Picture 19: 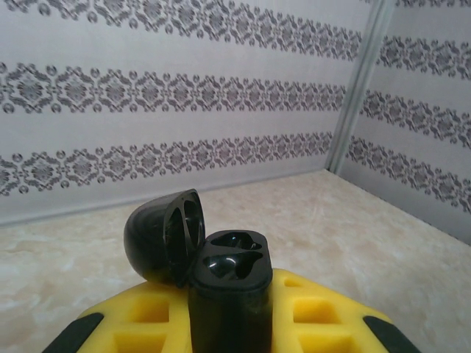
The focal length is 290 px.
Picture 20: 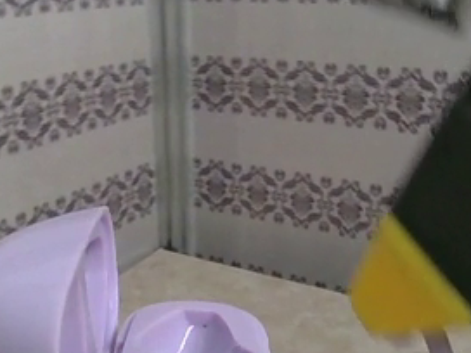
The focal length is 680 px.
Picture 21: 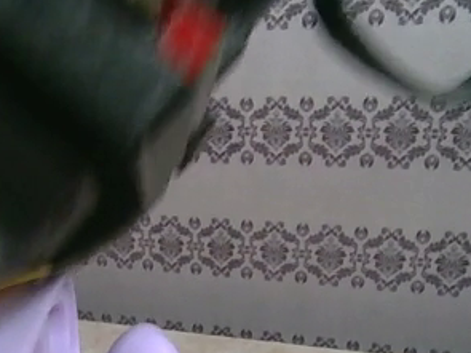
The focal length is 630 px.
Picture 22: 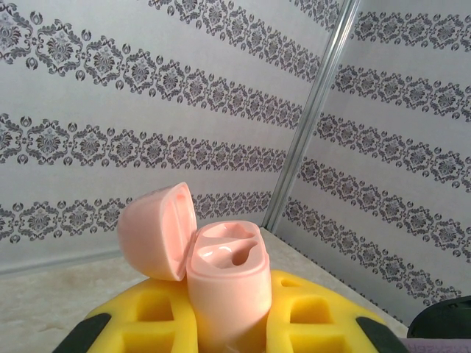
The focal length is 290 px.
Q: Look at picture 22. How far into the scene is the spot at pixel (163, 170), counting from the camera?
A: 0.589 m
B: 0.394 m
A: A
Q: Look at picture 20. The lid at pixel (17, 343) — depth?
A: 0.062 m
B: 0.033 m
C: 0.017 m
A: A
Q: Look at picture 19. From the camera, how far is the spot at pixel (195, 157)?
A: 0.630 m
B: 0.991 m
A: A
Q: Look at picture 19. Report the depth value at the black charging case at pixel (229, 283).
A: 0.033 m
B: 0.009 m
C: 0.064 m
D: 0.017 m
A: C
